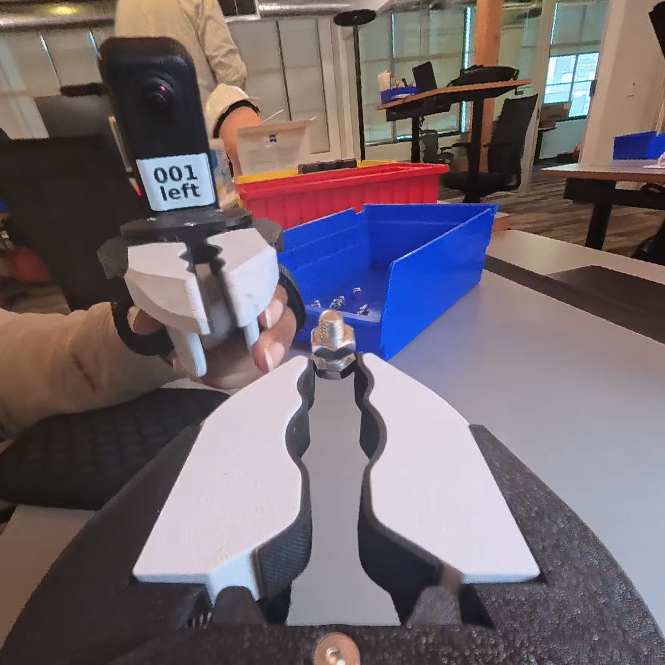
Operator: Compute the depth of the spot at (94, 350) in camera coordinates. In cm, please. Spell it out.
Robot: Thirty-two centimetres
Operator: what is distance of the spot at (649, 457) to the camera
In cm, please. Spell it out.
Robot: Twenty-four centimetres
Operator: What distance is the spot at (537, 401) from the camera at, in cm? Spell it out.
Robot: Thirty-one centimetres
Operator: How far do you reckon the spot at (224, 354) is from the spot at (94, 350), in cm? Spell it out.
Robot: Sixteen centimetres
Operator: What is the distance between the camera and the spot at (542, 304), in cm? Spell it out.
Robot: Forty-eight centimetres
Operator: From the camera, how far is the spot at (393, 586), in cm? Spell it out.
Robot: Seven centimetres
